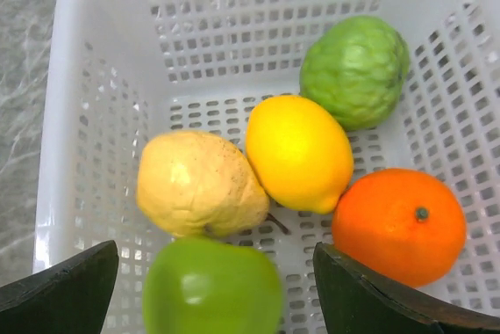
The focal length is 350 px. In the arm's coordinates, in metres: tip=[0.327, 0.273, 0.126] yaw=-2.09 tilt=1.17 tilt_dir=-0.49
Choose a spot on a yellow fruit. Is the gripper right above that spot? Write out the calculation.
Yellow fruit: at (298, 147)
Where the gripper would land: (219, 259)
Gap right in the image ≈ 0.046 m
Gap up in the image ≈ 0.072 m
Image right, in the arm's axes = (cos(yaw), sin(yaw)) = (cos(-2.09), sin(-2.09)) = (-0.496, -0.868)
Image up, in the arm's axes = (-sin(yaw), cos(yaw)) = (0.868, -0.496)
Move = gap right · image right + gap up · image up = 0.046 · (-0.496, -0.868) + 0.072 · (0.868, -0.496) = (0.040, -0.076) m
Target = tip + move = (0.327, 0.273) + (0.040, -0.076) = (0.367, 0.197) m
Length of the move = √(0.040² + (-0.076)²) = 0.086 m
Lined up (within 0.02 m)? 0.086 ≥ 0.02, so no
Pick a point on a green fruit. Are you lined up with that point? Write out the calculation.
Green fruit: at (354, 69)
Where the gripper would land: (219, 259)
Gap right in the image ≈ 0.084 m
Gap up in the image ≈ 0.123 m
Image right, in the arm's axes = (cos(yaw), sin(yaw)) = (cos(-2.09), sin(-2.09)) = (-0.496, -0.868)
Image up, in the arm's axes = (-sin(yaw), cos(yaw)) = (0.868, -0.496)
Move = gap right · image right + gap up · image up = 0.084 · (-0.496, -0.868) + 0.123 · (0.868, -0.496) = (0.065, -0.134) m
Target = tip + move = (0.327, 0.273) + (0.065, -0.134) = (0.392, 0.139) m
Length of the move = √(0.065² + (-0.134)²) = 0.149 m
Lined up (within 0.02 m)? 0.149 ≥ 0.02, so no
